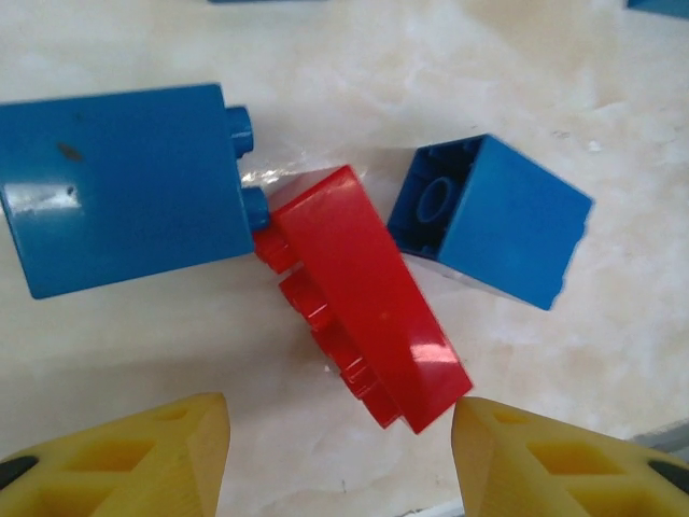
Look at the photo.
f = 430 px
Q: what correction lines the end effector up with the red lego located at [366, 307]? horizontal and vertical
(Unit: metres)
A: right 0.005 m, up 0.023 m
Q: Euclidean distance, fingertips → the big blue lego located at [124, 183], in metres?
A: 0.064 m
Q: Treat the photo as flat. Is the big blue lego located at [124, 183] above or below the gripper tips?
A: above
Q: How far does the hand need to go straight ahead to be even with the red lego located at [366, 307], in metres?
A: 0.009 m
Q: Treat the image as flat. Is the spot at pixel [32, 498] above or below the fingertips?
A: below
